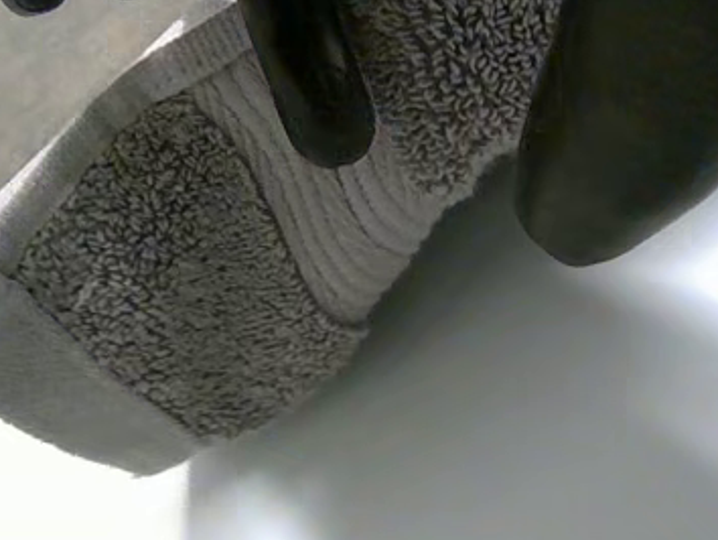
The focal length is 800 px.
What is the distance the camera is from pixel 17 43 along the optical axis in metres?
0.632

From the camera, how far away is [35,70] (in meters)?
0.644

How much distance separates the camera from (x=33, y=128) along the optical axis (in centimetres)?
65.6

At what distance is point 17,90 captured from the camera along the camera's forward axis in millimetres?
642
